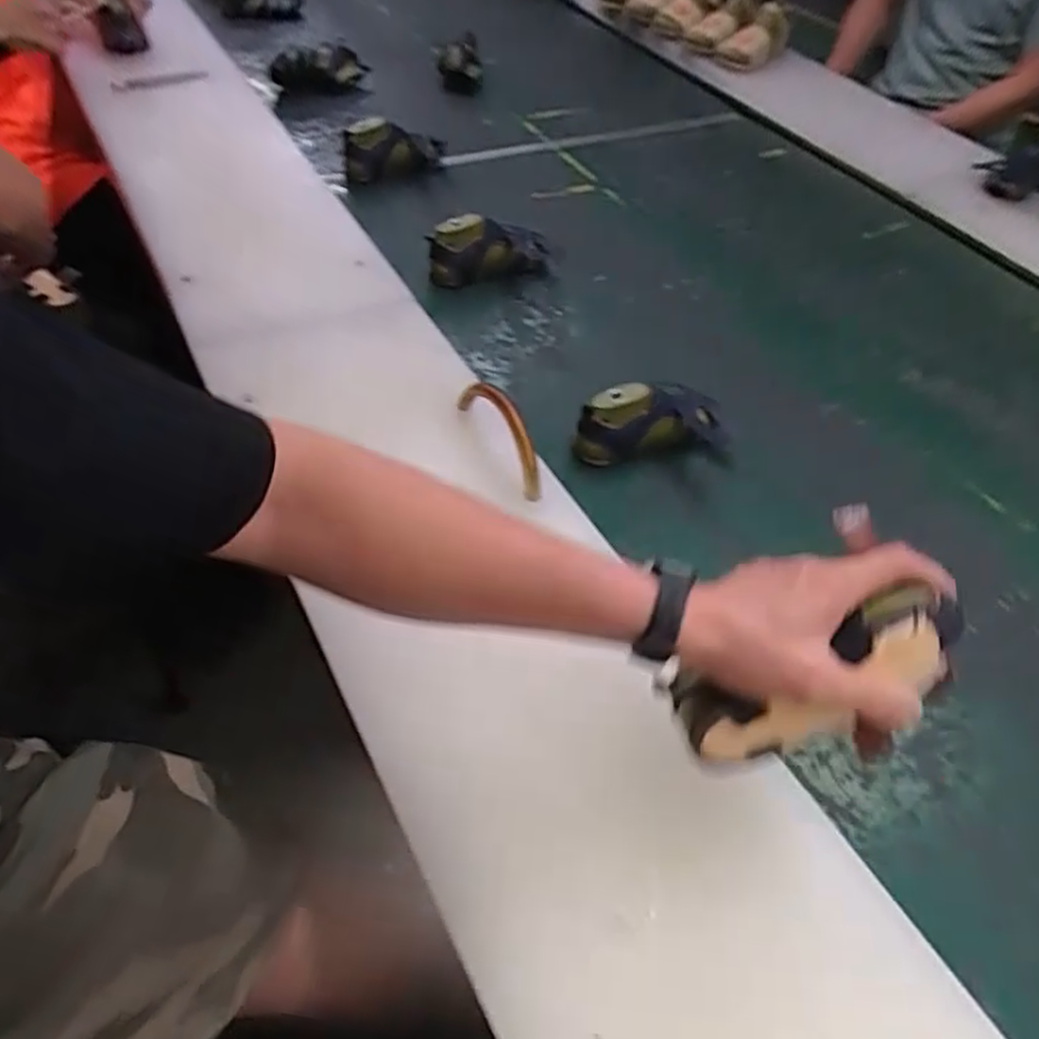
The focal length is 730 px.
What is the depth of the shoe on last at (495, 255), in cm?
93.1
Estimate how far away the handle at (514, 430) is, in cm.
66.3
